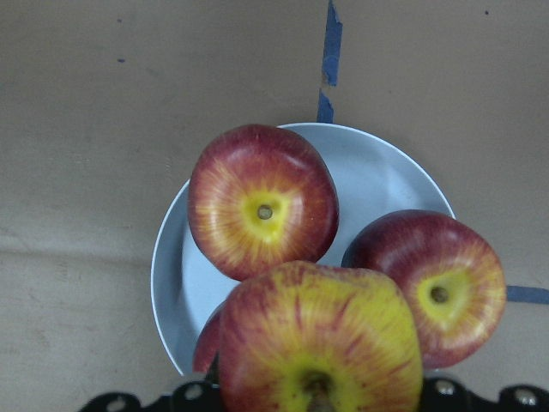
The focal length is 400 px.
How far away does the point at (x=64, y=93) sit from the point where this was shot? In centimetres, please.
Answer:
24.0cm
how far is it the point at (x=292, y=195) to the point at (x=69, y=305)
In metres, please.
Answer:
0.167m
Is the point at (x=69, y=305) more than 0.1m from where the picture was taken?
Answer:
Yes
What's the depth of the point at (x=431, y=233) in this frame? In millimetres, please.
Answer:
183mm
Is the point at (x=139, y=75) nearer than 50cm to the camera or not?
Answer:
Yes
